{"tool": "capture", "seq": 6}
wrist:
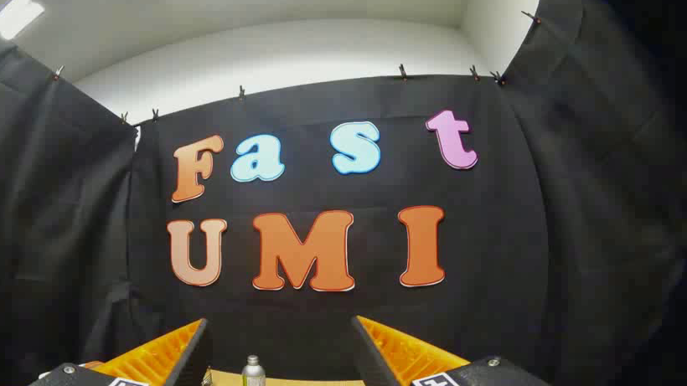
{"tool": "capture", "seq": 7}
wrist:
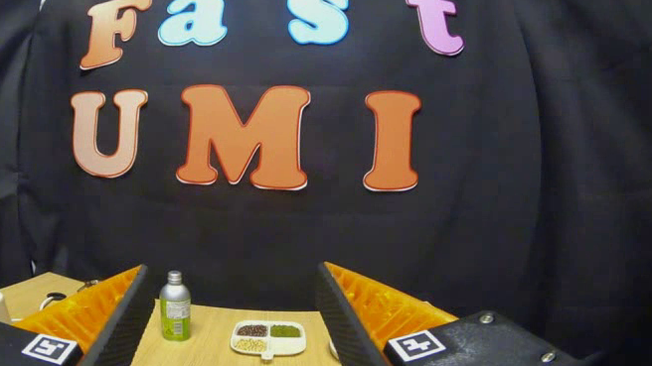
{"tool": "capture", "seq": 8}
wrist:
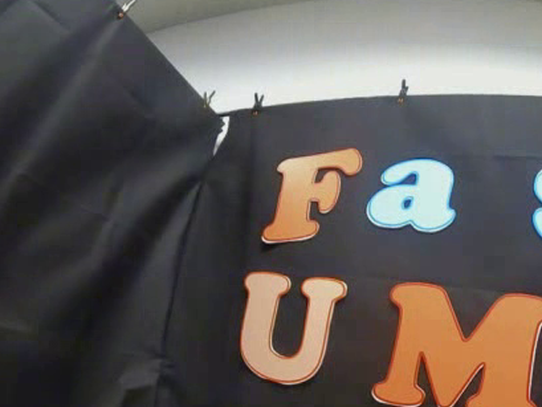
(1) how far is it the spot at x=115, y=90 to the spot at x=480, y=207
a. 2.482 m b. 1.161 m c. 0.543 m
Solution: b
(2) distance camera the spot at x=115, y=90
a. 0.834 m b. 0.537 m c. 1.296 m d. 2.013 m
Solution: c
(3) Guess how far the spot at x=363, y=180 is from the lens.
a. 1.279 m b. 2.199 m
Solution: a
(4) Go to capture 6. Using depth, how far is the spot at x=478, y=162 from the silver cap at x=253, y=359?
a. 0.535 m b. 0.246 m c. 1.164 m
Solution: c
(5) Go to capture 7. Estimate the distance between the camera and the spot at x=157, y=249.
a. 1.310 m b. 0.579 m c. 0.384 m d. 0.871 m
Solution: d
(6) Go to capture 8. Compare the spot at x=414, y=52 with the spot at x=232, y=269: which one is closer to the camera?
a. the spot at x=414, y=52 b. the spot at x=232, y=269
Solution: b
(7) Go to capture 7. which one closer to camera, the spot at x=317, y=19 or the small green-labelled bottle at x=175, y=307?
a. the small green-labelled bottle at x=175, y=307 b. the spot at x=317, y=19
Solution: a
